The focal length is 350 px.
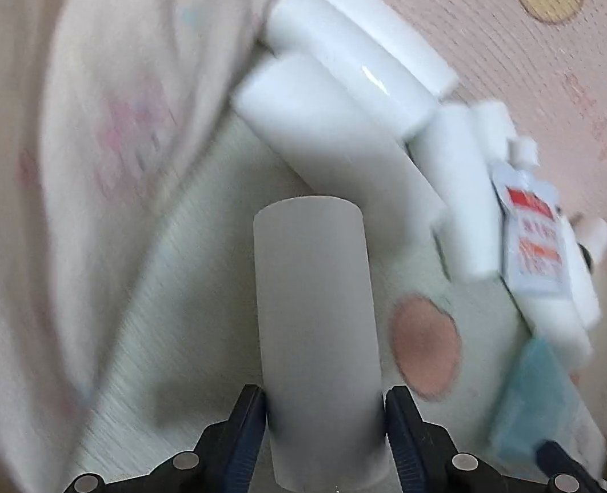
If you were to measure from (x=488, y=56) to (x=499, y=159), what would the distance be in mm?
101

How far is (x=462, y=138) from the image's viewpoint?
17.1 centimetres

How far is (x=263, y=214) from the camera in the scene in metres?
0.119

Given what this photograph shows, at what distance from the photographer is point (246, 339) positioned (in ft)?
0.439

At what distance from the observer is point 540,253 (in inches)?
6.36

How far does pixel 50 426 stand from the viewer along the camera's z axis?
7.3 centimetres

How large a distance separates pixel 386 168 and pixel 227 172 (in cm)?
6.8

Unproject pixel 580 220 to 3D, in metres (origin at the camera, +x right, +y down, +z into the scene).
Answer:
(0.282, -0.040, 0.279)

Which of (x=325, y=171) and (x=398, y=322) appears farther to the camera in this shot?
(x=398, y=322)

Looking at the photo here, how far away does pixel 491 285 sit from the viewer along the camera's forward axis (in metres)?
0.211

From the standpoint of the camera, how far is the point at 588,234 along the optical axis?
0.815 feet

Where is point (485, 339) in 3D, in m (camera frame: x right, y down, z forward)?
(0.115, 0.056, 0.195)

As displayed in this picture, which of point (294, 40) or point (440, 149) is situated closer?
point (294, 40)

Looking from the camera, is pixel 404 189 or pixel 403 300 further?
pixel 403 300

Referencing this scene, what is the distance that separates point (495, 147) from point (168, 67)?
0.182 metres

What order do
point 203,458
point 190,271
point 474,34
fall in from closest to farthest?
point 203,458 → point 190,271 → point 474,34

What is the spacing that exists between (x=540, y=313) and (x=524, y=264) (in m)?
0.062

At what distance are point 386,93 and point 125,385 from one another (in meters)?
0.169

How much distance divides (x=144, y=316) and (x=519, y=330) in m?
0.237

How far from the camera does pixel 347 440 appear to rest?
0.098 metres

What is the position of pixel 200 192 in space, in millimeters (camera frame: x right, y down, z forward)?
(-43, -24, 144)

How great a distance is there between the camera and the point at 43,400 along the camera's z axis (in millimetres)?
73

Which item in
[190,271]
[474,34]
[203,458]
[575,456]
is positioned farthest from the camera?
[474,34]
